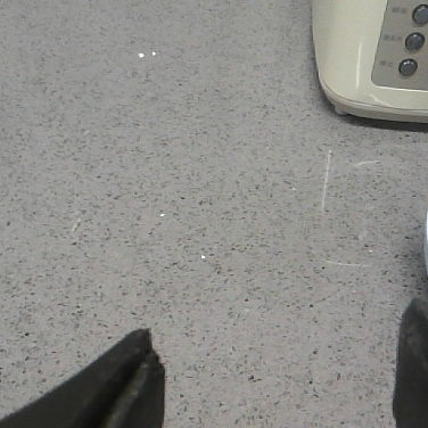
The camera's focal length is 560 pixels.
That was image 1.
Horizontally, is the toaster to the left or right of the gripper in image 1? right
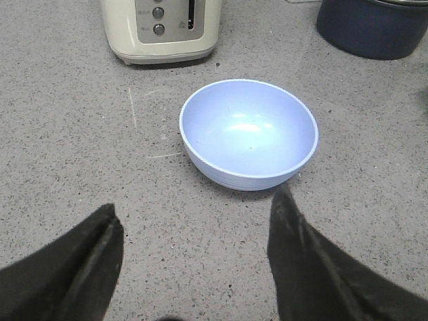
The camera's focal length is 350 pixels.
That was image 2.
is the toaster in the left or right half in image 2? left
